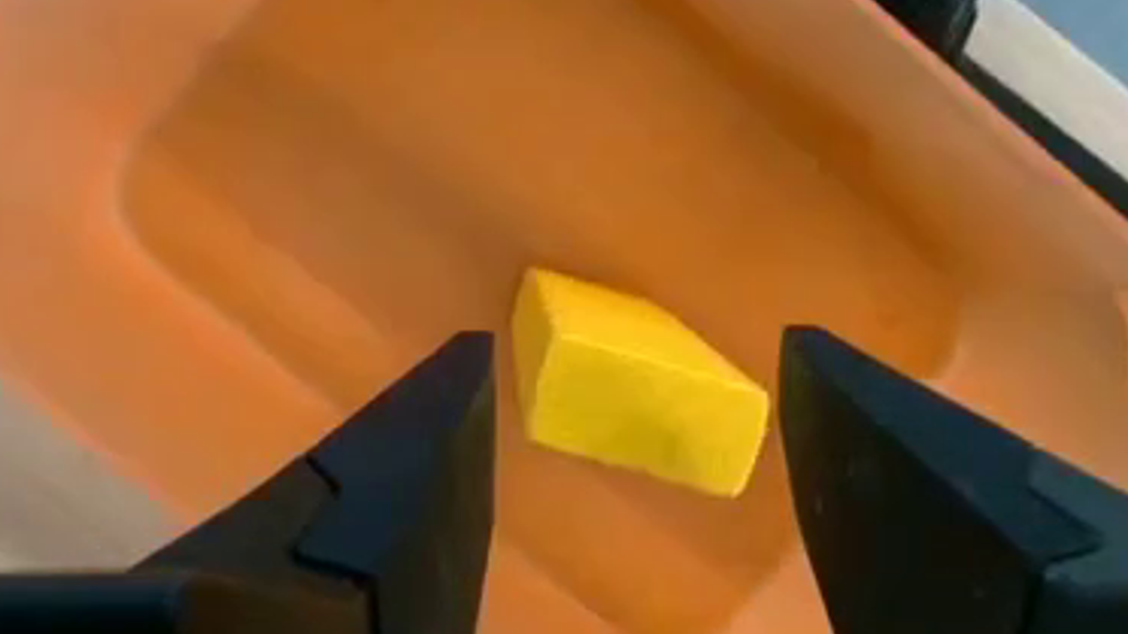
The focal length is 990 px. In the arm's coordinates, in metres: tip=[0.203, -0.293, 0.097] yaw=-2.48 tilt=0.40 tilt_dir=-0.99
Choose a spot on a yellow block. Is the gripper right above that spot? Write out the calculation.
Yellow block: at (635, 380)
Spot straight below the gripper: (636, 351)
Offset right in the image ≈ 0.000 m
Offset up in the image ≈ -0.004 m
Image right, in the arm's axes = (cos(yaw), sin(yaw)) = (cos(-2.48), sin(-2.48)) = (-0.789, -0.614)
Image up, in the arm's axes = (-sin(yaw), cos(yaw)) = (0.614, -0.789)
Move = offset right · image right + offset up · image up = 0.000 · (-0.789, -0.614) + (-0.004) · (0.614, -0.789) = (-0.002, 0.003) m
Target = tip + move = (0.203, -0.293) + (-0.002, 0.003) = (0.201, -0.290) m
Distance to move = √((-0.002)² + 0.003²) = 0.004 m
Lined up (within 0.02 m)? 0.004 < 0.02, so yes
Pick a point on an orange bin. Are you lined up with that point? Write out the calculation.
Orange bin: at (177, 107)
Spot straight below the gripper: (636, 351)
Offset right in the image ≈ -0.089 m
Offset up in the image ≈ 0.042 m
Image right, in the arm's axes = (cos(yaw), sin(yaw)) = (cos(-2.48), sin(-2.48)) = (-0.789, -0.614)
Image up, in the arm's axes = (-sin(yaw), cos(yaw)) = (0.614, -0.789)
Move = offset right · image right + offset up · image up = -0.089 · (-0.789, -0.614) + 0.042 · (0.614, -0.789) = (0.096, 0.022) m
Target = tip + move = (0.203, -0.293) + (0.096, 0.022) = (0.299, -0.271) m
Distance to move = √(0.096² + 0.022²) = 0.098 m
Lined up (within 0.02 m)? 0.098 ≥ 0.02, so no
